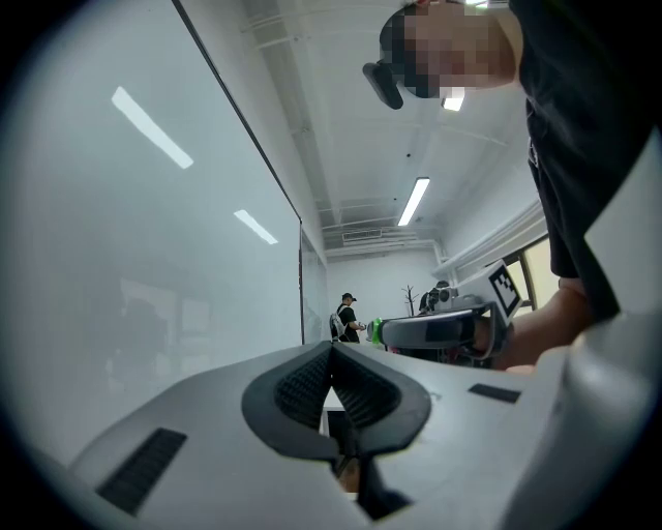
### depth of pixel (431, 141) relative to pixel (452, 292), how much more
144.6cm.

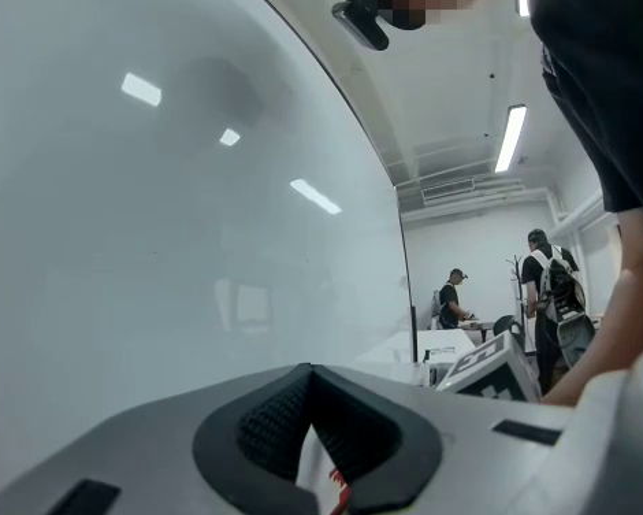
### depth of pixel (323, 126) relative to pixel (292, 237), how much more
12.4cm.

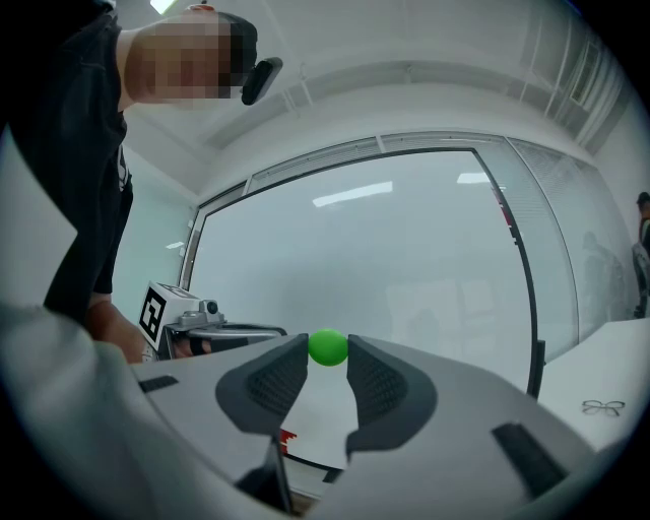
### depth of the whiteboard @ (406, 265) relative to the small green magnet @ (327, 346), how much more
21.8cm.

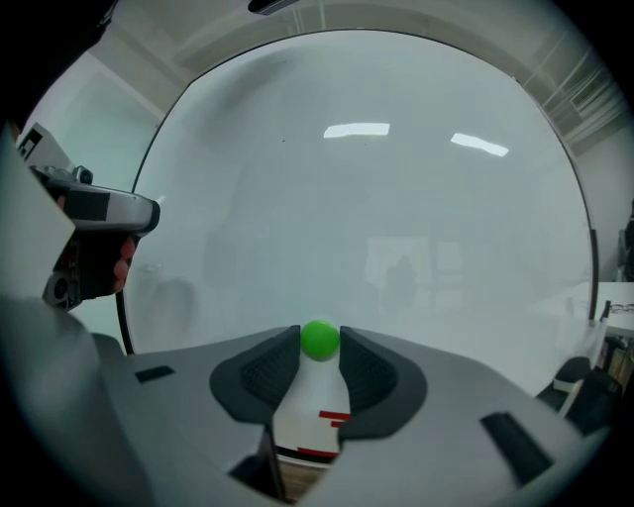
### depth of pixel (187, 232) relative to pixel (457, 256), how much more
4.8cm.

